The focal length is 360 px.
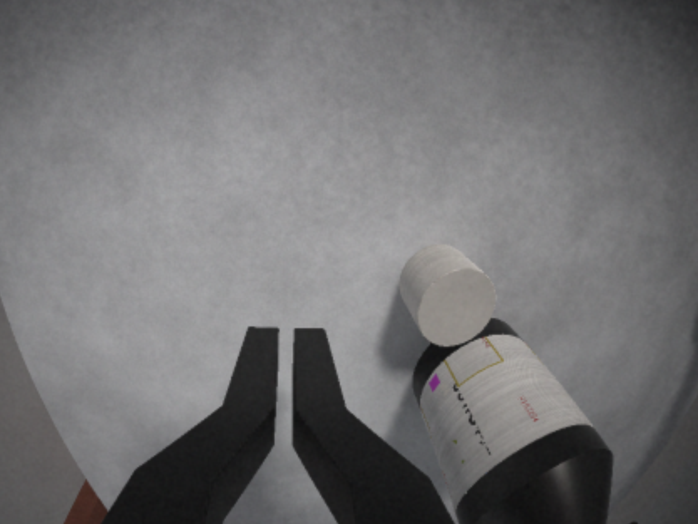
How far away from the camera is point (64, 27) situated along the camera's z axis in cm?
8.5

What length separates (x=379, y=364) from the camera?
0.158 meters

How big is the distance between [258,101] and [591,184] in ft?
0.493

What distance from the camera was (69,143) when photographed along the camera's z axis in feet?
0.340

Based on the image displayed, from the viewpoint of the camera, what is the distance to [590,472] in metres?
0.077

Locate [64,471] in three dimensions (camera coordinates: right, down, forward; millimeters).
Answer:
(-1467, 1168, 1236)

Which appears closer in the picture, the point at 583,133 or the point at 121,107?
the point at 121,107

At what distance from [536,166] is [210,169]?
0.130 m

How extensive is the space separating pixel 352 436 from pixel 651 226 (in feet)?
0.679

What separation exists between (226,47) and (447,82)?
8.0cm

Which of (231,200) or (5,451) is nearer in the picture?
(231,200)

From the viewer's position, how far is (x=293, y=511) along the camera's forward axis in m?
0.200

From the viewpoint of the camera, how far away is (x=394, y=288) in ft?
0.474

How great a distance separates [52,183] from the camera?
4.24 inches

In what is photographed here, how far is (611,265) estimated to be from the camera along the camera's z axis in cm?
15.8

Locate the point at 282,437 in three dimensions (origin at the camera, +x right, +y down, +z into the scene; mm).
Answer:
(-32, 93, 169)
